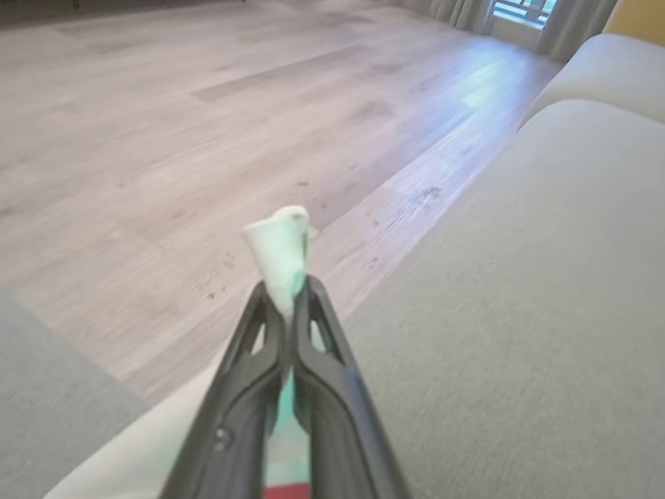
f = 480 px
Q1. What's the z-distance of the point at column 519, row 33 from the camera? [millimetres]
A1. Around 3083mm.

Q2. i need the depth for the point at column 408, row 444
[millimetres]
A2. Roughly 350mm from the viewpoint.

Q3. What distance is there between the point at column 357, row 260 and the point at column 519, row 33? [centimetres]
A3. Roughly 266.6cm in a straight line.

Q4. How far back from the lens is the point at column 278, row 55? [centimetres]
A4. Estimated at 202.9cm.

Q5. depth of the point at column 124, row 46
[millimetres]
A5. Depth: 1765mm.

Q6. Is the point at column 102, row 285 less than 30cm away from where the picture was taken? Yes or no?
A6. no

